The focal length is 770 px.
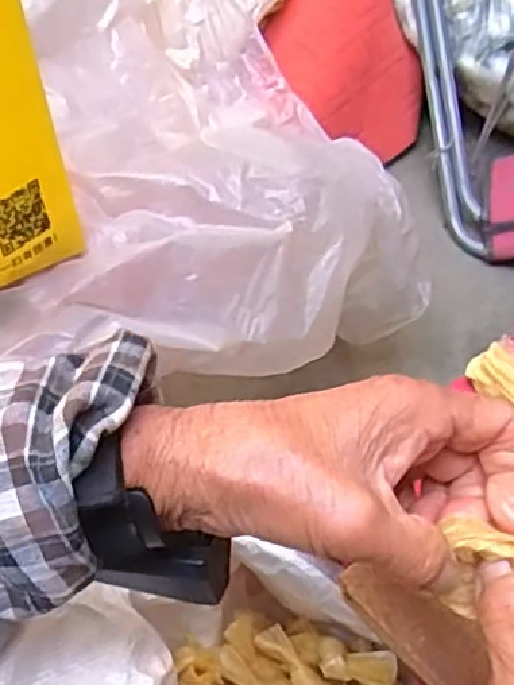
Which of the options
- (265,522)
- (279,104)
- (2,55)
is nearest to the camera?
(265,522)

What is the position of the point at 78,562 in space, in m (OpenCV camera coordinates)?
(-0.058, 0.072, 0.242)

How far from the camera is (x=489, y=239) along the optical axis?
3.032 feet

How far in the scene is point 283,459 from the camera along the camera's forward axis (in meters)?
0.239

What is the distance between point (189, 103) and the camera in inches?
32.69

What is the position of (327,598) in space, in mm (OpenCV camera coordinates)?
(38, 139, 409)

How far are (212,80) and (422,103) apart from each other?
0.975 feet

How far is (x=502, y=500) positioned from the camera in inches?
10.80

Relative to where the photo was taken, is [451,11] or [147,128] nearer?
[147,128]

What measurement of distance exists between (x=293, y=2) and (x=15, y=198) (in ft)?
2.236

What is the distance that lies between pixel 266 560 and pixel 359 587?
0.076 metres

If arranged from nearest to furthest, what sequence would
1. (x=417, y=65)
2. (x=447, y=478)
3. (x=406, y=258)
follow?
(x=447, y=478)
(x=406, y=258)
(x=417, y=65)

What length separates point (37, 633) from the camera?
14.66 inches

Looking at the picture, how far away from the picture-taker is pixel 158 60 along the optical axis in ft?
2.683

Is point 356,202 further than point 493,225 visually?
No

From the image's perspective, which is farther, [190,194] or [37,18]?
[37,18]

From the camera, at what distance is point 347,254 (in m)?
0.652

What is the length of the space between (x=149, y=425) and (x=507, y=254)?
29.61 inches

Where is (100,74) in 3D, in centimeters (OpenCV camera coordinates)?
(-14.5, -24.5, 72.8)

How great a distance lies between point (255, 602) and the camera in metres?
0.503

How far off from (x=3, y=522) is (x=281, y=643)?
0.830 ft

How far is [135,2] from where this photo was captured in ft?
2.611

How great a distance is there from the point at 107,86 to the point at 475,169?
517mm
